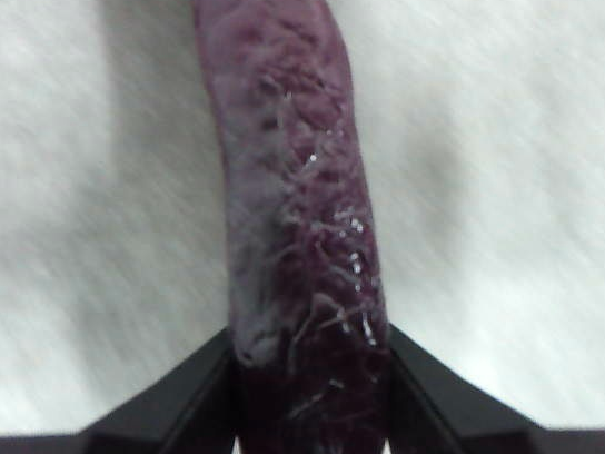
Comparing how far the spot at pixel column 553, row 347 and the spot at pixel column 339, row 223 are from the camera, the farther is the spot at pixel column 553, row 347.
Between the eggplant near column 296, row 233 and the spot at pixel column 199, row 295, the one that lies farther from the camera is the spot at pixel column 199, row 295.
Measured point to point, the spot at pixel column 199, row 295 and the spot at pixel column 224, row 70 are seven centimetres apart.
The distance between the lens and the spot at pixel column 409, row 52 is fifteen centimetres.
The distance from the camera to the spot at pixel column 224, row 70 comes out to eleven centimetres.
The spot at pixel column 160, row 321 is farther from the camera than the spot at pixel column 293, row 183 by five centimetres.
